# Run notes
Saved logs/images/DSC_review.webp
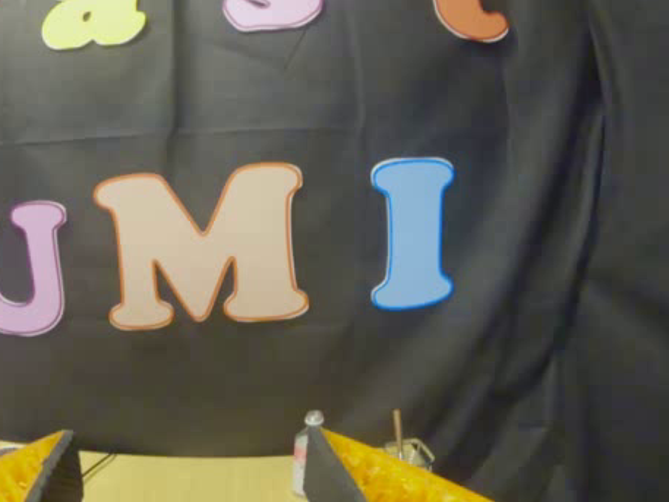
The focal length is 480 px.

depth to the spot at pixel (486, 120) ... 90.8 centimeters
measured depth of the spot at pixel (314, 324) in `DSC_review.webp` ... 88.6 centimeters
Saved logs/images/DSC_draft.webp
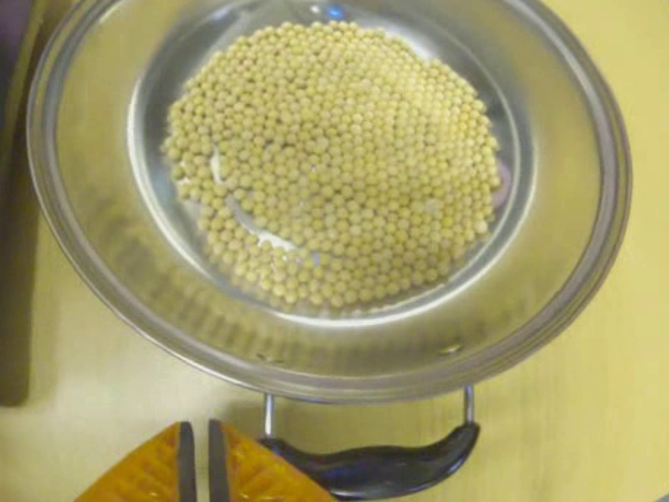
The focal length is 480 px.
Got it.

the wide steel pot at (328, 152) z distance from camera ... 25.3 centimeters
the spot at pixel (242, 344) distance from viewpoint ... 18.3 centimeters
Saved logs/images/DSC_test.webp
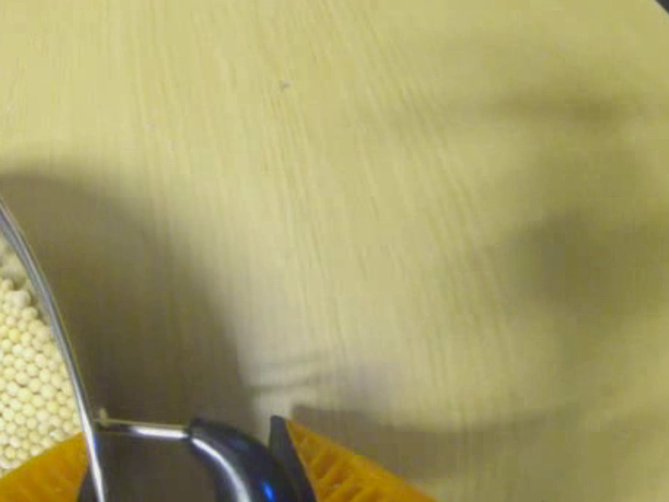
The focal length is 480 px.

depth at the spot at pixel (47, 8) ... 23.8 centimeters
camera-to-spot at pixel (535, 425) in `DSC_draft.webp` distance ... 23.1 centimeters
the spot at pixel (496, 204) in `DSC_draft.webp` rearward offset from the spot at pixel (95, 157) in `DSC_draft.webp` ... 5.2 centimeters
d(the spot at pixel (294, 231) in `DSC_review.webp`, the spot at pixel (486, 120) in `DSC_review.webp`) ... 47.7 centimeters
